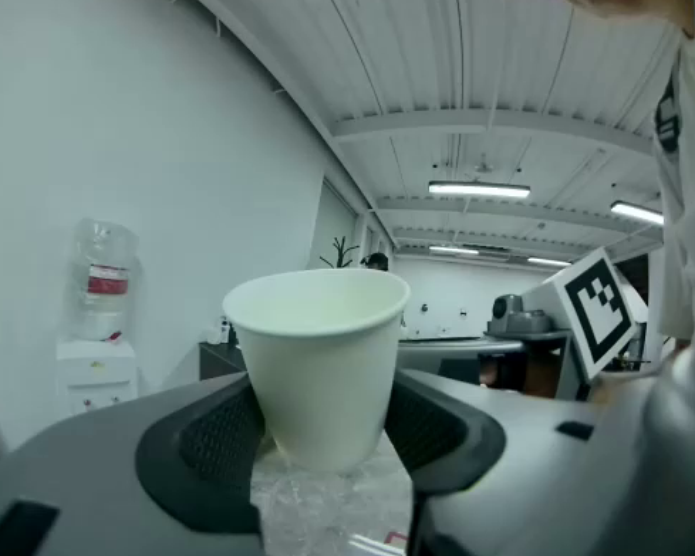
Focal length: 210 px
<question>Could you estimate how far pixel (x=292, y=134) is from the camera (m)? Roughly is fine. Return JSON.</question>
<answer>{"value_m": 1.6}</answer>
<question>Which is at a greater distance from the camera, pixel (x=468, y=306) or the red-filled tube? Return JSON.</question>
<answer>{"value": null}</answer>
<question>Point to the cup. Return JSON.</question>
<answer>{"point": [316, 360]}</answer>
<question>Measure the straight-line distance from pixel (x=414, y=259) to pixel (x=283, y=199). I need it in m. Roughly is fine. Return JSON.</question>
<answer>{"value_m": 4.4}</answer>
